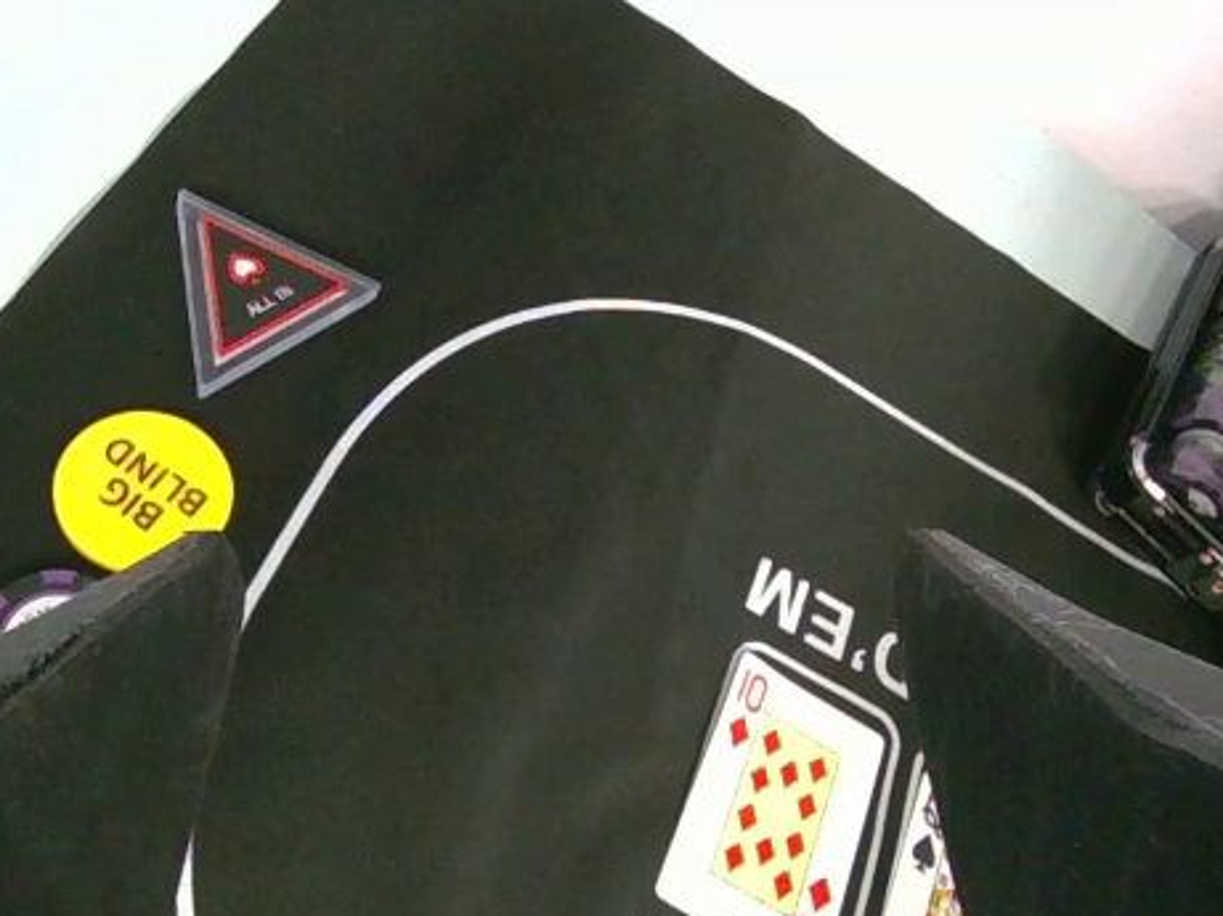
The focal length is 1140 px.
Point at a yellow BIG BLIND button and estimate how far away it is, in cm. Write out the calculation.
Location: (144, 487)
Edge pixels: (54, 516), (222, 451)
Span in pixels = sqrt((222 - 54)**2 + (516 - 451)**2) = 180 px
Real span ~ 5.1 cm
Distance from the camera = focal length * real span / span in pixels = 1140 * 5.1 / 180 = 32.3 cm
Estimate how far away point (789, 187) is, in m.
0.504
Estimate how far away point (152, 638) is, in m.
0.121
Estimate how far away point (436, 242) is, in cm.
41.8
